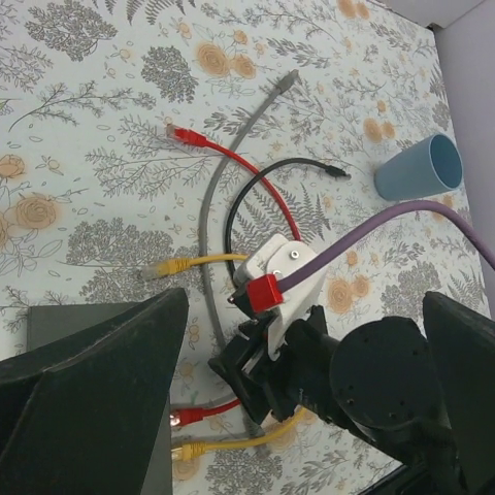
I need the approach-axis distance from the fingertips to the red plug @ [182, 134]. 26.3cm
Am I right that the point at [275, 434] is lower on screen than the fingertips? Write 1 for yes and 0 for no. 1
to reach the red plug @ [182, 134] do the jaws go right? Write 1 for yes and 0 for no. 0
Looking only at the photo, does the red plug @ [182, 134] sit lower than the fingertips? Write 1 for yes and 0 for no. 0
